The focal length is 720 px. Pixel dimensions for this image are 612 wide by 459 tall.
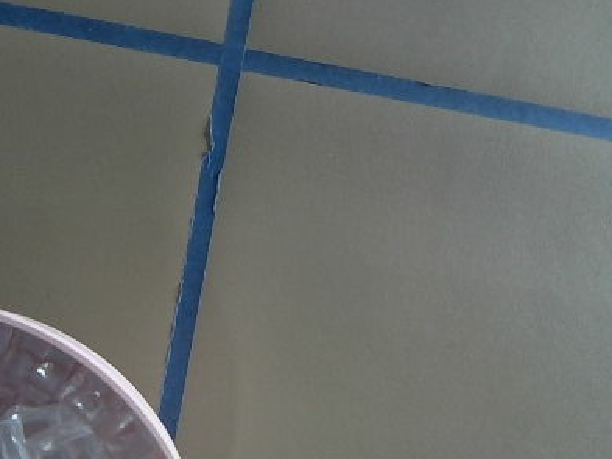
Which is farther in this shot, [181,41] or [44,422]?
[181,41]

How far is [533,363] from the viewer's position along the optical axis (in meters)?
0.35

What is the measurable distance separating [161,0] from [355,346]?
18.3 cm

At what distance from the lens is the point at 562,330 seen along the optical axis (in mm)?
348

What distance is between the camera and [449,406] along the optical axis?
13.53 inches

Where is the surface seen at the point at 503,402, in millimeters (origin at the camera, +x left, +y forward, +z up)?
(-95, 346, -83)

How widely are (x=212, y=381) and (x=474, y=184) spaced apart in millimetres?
154

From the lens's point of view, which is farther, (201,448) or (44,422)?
(201,448)

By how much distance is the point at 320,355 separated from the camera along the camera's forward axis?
1.110 feet

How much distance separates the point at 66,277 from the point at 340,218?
0.13 meters

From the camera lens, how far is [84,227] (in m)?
0.33

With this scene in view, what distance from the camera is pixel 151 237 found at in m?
0.33

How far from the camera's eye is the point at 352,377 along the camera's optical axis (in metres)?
0.34

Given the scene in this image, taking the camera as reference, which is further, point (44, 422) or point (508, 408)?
point (508, 408)

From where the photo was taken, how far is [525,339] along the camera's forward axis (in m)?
0.35

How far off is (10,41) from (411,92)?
0.606 ft

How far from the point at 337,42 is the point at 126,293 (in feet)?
0.50

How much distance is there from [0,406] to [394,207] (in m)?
0.19

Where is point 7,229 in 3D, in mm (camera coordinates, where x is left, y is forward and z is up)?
(137, 326, 0)

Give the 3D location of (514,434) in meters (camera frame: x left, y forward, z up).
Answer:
(-0.100, 0.347, -0.099)

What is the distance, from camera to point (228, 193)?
33.4 cm
